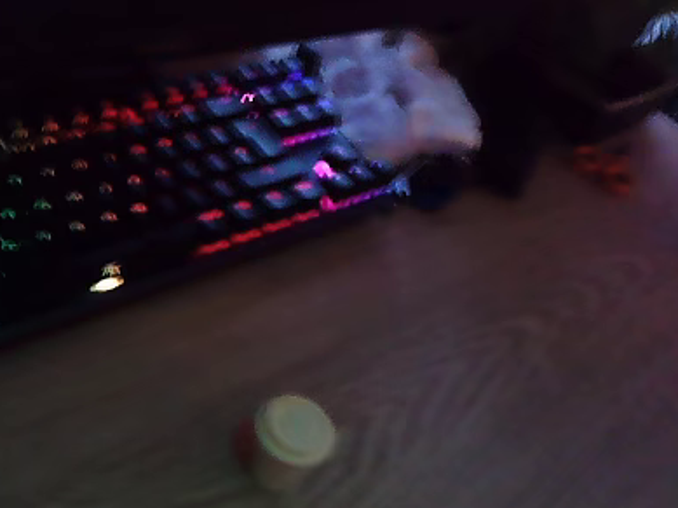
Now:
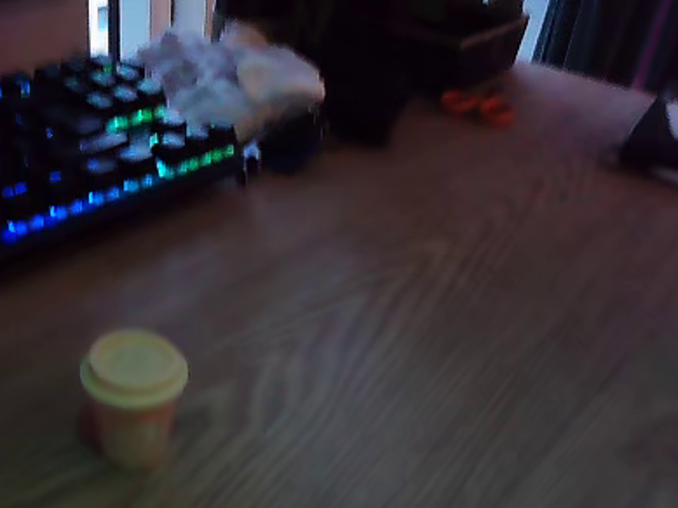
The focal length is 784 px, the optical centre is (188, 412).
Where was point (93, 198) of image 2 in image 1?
[268, 226]
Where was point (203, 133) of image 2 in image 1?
[365, 172]
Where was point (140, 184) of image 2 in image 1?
[306, 216]
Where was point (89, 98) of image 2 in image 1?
[276, 113]
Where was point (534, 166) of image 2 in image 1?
[635, 250]
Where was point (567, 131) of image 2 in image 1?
[674, 214]
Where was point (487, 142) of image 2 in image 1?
[601, 211]
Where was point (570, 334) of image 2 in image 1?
[618, 439]
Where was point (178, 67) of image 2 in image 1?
[353, 68]
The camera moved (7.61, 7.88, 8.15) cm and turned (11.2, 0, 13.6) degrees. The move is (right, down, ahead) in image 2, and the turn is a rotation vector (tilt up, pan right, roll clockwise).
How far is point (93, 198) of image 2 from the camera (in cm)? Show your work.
Match in image 1: (268, 226)
Lens distortion: small
Corrected for the turn = (268, 226) rotated by (-11.2, 0, -13.6) degrees = (239, 368)
Shift in y = 368 - 198 = 170 px
Pixels from centre = 368 - 412 = -44 px
Depth = (focal length * move down - pixels from centre * move ahead) / shift = (784 * 7.88 - (-44) * 8.15) / 170 = (6177.92 - (-358.6)) / 170 = 6536.52 / 170 = 38.5 cm
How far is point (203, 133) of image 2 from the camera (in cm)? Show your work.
Match in image 1: (365, 172)
Lens distortion: small
Corrected for the turn = (365, 172) rotated by (-11.2, 0, -13.6) degrees = (316, 298)
Shift in y = 298 - 133 = 165 px
Pixels from centre = 298 - 412 = -114 px
Depth = (focal length * move down - pixels from centre * move ahead) / shift = (784 * 7.88 - (-114) * 8.15) / 165 = (6177.92 - (-929.1)) / 165 = 7107.02 / 165 = 43.1 cm
